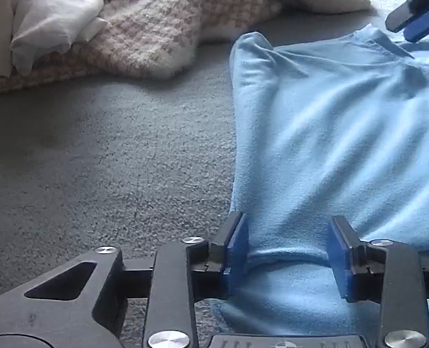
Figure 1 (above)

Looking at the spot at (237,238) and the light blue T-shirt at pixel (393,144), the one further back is the light blue T-shirt at pixel (393,144).
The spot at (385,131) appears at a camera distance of 8.5 inches.
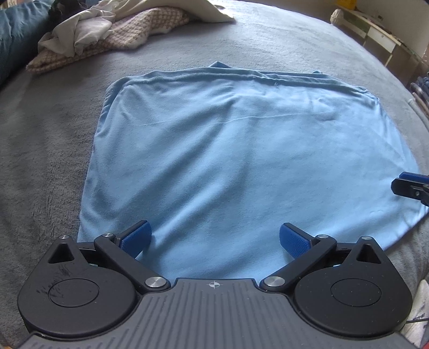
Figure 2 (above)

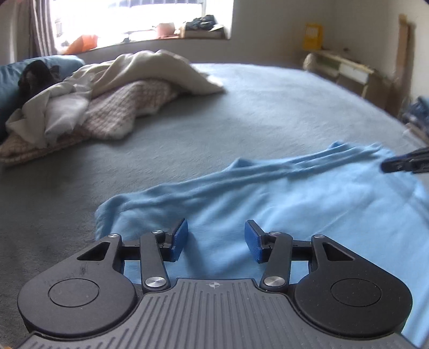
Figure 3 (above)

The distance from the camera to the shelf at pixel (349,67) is 45.0 inches.
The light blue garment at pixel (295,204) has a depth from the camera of 7.3 inches.
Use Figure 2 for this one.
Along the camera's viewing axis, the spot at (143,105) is 8.3 inches out.
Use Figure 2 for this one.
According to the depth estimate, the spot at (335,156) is 8.2 inches from the camera.
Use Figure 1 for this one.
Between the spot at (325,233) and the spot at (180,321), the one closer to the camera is the spot at (180,321).
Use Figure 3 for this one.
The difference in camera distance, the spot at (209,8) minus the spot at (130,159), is 54.2 inches.
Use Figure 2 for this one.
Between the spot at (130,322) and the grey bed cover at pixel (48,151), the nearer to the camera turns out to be the spot at (130,322).
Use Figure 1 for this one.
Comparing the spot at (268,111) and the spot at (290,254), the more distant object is the spot at (268,111).
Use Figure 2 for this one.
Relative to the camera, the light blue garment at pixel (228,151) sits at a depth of 7.5 inches.
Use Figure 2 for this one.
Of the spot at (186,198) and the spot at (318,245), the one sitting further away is the spot at (186,198).
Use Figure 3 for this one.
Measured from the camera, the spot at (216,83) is 17.9 inches away.
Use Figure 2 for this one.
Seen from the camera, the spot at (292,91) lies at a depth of 10.2 inches.
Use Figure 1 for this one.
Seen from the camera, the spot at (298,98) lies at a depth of 9.9 inches.
